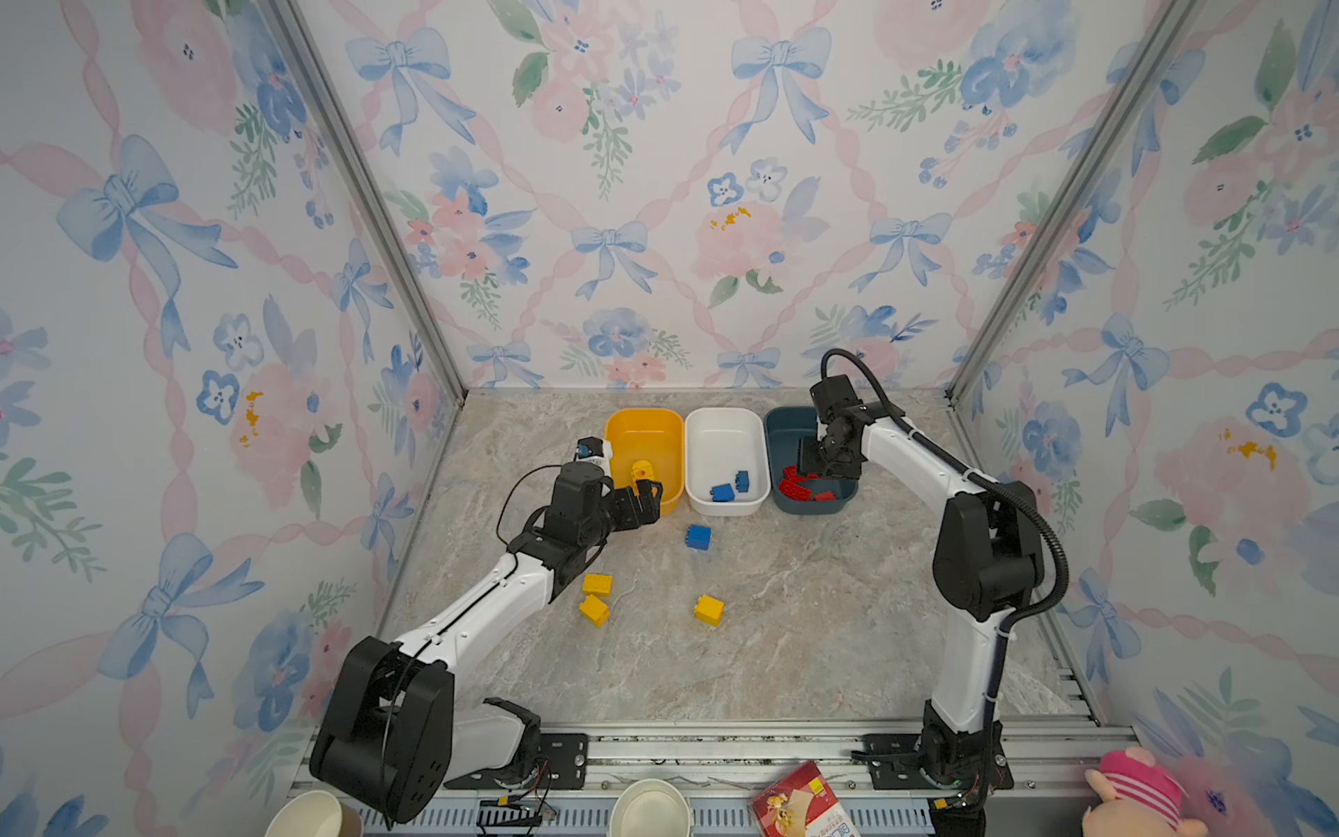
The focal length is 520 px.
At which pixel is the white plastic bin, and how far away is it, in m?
(727, 451), 1.124 m
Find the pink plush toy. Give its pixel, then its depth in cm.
(1139, 796), 67.5 cm
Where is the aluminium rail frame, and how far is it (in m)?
(717, 764), 0.768 m
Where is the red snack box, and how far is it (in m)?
(805, 803), 0.693 m
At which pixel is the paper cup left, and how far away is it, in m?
(309, 810), 0.647 m
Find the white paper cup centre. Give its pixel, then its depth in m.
(656, 807), 0.727 m
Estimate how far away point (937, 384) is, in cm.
126.3
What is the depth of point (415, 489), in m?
1.08
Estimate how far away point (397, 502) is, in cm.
101.2
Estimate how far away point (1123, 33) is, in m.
0.75
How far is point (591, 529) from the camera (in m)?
0.70
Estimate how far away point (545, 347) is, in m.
1.18
